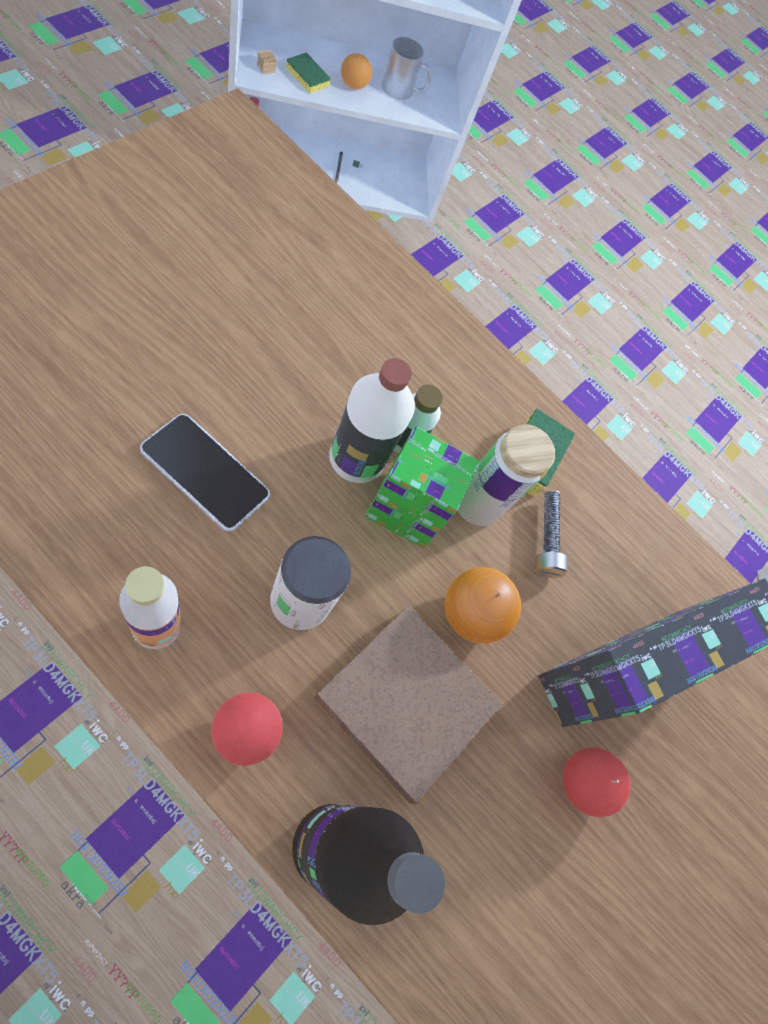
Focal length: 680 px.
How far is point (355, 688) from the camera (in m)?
0.696
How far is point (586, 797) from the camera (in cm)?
68.8
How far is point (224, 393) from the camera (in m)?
0.816
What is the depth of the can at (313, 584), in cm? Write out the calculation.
True size ≈ 6.1 cm
Opposite edges: (278, 572), (341, 594)
Size in the image = sqrt((341 - 278)^2 + (594 - 572)^2) = 67 px
Distance from the camera = focal length * true size / size in the image = 680 * 6.1 / 67 = 61.9 cm
